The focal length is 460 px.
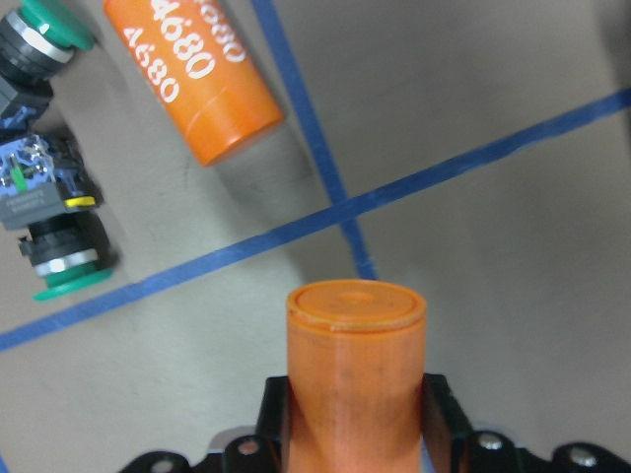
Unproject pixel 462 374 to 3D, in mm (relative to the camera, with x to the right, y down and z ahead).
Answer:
(85, 80, 268)

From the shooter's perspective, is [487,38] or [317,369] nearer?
[317,369]

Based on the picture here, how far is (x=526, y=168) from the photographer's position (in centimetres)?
24.8

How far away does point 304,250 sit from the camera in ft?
0.827

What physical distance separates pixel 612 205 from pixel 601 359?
91mm

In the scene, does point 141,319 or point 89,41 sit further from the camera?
point 141,319

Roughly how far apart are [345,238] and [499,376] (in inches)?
4.87

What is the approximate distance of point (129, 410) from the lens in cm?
26.5

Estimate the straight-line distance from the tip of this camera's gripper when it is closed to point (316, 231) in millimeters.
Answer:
110

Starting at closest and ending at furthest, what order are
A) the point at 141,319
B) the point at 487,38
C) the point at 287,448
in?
the point at 287,448
the point at 487,38
the point at 141,319

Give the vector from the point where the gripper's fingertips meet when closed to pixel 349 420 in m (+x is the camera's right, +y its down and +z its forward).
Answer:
(-0.004, -0.007, -0.035)

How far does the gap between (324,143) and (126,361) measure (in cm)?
16.5

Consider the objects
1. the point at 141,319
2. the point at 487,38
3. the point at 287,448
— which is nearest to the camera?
the point at 287,448

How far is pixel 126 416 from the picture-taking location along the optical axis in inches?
10.44

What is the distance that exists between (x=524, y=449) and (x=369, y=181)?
0.534 ft

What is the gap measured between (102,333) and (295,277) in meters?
0.113

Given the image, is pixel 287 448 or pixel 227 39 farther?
pixel 227 39

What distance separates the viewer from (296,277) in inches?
10.02

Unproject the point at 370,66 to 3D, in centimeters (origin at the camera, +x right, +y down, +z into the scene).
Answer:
(2.7, -8.9, 23.6)

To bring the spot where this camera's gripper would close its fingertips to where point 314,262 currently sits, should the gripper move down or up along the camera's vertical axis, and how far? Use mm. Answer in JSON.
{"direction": "up", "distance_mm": 44}

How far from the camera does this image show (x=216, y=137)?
0.201 metres

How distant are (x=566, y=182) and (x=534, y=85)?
0.056 metres

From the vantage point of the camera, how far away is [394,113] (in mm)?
241

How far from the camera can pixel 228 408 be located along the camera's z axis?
0.875 ft

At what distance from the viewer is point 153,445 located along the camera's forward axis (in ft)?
0.884

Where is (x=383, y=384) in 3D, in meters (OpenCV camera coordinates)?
(0.020, 0.045, 0.140)

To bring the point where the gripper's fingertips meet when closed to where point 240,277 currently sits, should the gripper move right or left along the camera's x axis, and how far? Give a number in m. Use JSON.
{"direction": "left", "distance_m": 0.056}
